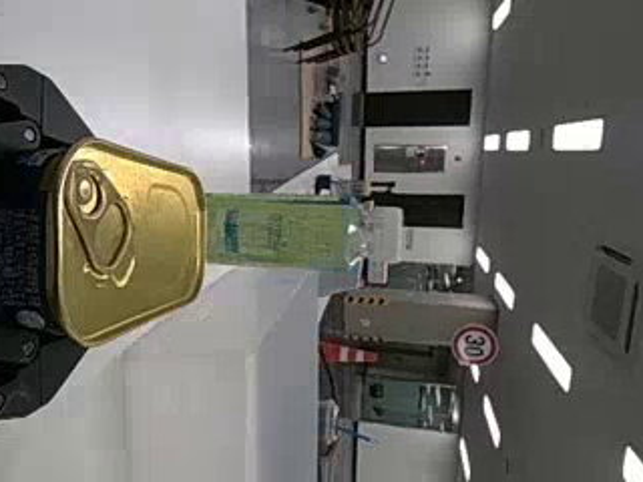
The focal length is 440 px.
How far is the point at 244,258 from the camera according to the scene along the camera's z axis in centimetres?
31.9

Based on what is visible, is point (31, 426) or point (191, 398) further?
point (191, 398)

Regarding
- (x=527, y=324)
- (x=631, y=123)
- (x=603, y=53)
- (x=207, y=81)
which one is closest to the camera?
(x=207, y=81)

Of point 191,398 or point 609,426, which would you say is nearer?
point 191,398

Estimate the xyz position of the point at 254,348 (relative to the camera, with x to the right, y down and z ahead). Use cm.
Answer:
(-4.5, 7.1, 28.4)

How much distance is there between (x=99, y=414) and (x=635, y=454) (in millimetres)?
4221

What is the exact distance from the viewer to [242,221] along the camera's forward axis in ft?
1.028

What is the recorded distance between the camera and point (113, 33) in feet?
0.900

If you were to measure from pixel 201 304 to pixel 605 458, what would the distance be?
15.198ft

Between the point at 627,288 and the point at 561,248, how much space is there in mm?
1559

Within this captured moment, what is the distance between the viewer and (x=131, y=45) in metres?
0.294

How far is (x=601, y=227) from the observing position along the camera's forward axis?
410.6 cm

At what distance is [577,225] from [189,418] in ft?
16.873

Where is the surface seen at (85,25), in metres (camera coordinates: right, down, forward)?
(-0.143, -0.131, 0.249)

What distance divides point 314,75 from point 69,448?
4.925m

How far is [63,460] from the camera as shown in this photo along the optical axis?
0.237m

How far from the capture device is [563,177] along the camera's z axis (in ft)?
16.924

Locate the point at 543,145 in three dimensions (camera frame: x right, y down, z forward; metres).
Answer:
(2.889, -1.253, 5.912)

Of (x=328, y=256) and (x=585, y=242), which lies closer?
(x=328, y=256)

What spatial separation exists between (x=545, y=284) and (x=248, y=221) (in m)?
5.978

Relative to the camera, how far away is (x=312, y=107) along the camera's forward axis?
4.723 meters

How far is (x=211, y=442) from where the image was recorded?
11.13 inches

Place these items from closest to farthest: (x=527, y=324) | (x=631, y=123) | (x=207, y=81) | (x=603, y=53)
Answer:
(x=207, y=81), (x=631, y=123), (x=603, y=53), (x=527, y=324)
